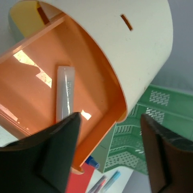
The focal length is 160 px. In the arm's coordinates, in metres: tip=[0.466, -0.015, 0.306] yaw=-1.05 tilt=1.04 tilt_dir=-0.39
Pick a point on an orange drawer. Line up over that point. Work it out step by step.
Orange drawer: at (26, 93)
Going straight down, the gripper lands at: (52, 96)
Offset right in the picture: about -0.029 m
Offset up in the picture: about 0.011 m
Picture right, in the arm's axes = (cos(yaw), sin(yaw)) = (cos(-1.05), sin(-1.05)) = (0.498, -0.867)
Picture up, in the arm's axes = (-sin(yaw), cos(yaw)) = (0.867, 0.498)
Move = offset right * picture right + offset up * picture up = -0.029 * (0.498, -0.867) + 0.011 * (0.867, 0.498) = (-0.005, 0.031) m
Goal = tip + move = (0.466, -0.015) + (-0.005, 0.031) = (0.461, 0.016) m
Length of the move = sqrt((-0.005)^2 + 0.031^2) = 0.031 m
Already lined up (within 0.02 m)? 0.031 >= 0.02, so no
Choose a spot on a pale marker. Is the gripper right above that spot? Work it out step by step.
Pale marker: at (65, 94)
Going straight down, the gripper lands at: (52, 96)
Offset right in the picture: about 0.012 m
Offset up in the picture: about 0.001 m
Picture right, in the arm's axes = (cos(yaw), sin(yaw)) = (cos(-1.05), sin(-1.05)) = (0.498, -0.867)
Picture up, in the arm's axes = (-sin(yaw), cos(yaw)) = (0.867, 0.498)
Move = offset right * picture right + offset up * picture up = 0.012 * (0.498, -0.867) + 0.001 * (0.867, 0.498) = (0.007, -0.010) m
Goal = tip + move = (0.466, -0.015) + (0.007, -0.010) = (0.473, -0.025) m
Length of the move = sqrt(0.007^2 + (-0.010)^2) = 0.012 m
Lined up (within 0.02 m)? 0.012 < 0.02, so yes
